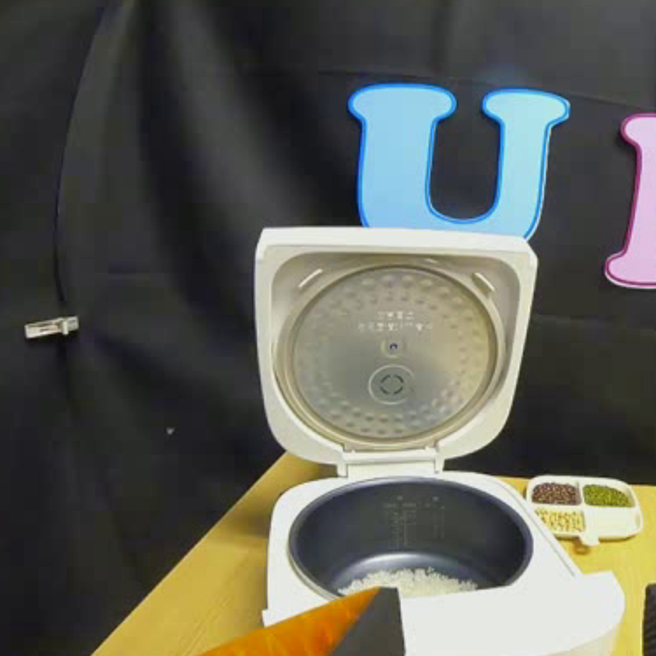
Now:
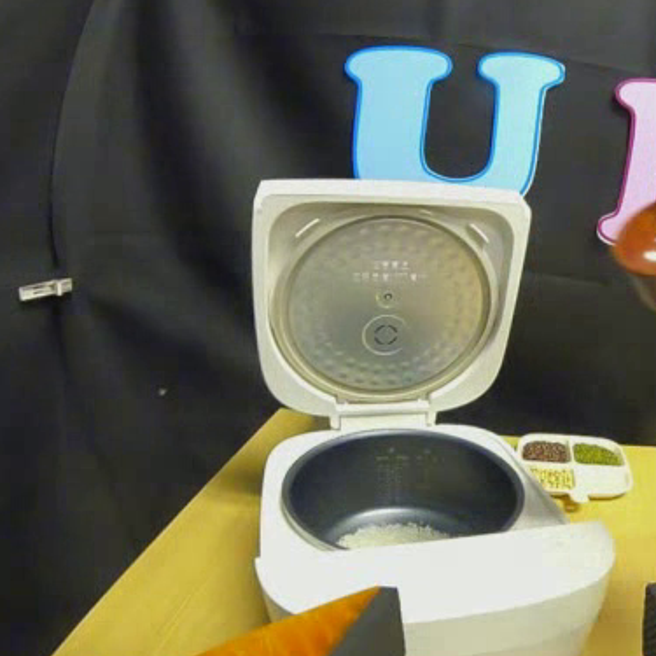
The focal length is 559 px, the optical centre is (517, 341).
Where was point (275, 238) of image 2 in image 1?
[278, 289]
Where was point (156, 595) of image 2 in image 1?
[165, 638]
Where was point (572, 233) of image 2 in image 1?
[580, 274]
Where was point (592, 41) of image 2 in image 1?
[596, 75]
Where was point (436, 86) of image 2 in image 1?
[441, 126]
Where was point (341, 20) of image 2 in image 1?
[344, 56]
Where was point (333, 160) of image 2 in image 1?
[338, 202]
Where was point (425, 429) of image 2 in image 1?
[433, 476]
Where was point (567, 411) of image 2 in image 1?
[577, 455]
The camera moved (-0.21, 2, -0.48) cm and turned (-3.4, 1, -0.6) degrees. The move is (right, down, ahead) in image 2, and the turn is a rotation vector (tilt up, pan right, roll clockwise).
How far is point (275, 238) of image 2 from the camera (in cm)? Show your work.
Same point in image 1: (278, 289)
Lens distortion: too large to triangulate
Depth ~ 42.4 cm
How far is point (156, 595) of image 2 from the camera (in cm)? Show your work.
Same point in image 1: (165, 638)
Lens distortion: too large to triangulate
Depth ~ 40.3 cm
